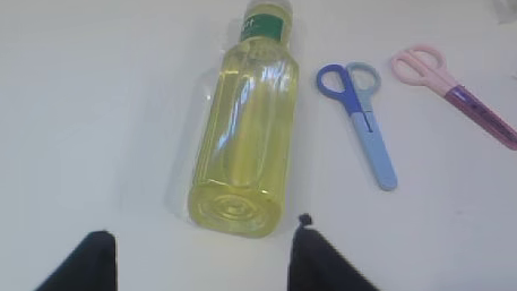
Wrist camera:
Which side of the bottle at (235, 197) is the blue scissors at (354, 97) on in the image, left or right?
(A) left
(B) right
(B) right
Hey, in this wrist-cam shot, is the bottle at (235, 197) down or up from the blue scissors at (354, 97)?
(A) up
(B) down
(B) down
Is advancing the gripper 20 cm too little to take its fingertips up to the blue scissors at (354, 97)?
(A) No
(B) Yes
(B) Yes
moving the gripper 43 cm forward: do the fingertips end up past the bottle at (235, 197)?
(A) Yes
(B) No
(A) Yes
